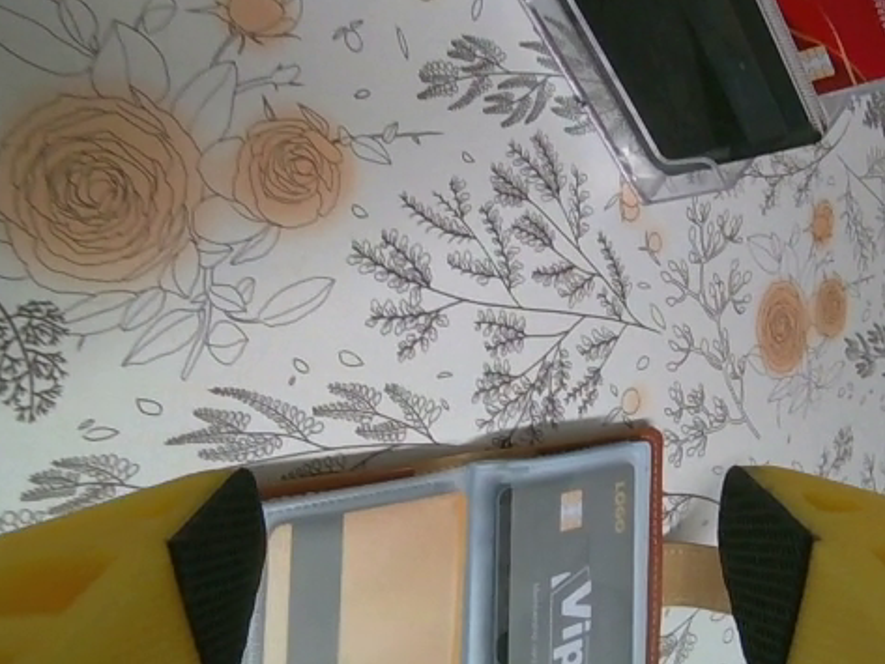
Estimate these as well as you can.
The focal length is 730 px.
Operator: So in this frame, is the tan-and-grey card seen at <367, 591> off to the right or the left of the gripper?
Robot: left
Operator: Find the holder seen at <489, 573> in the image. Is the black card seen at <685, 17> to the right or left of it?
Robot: right
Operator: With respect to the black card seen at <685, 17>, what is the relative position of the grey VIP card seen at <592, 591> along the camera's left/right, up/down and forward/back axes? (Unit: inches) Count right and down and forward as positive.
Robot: [-1.0, +6.6, +0.3]
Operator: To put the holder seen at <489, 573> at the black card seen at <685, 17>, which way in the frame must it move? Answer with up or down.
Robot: up
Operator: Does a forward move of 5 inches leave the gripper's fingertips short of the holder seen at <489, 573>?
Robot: no
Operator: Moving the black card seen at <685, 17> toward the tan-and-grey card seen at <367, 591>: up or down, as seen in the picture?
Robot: down
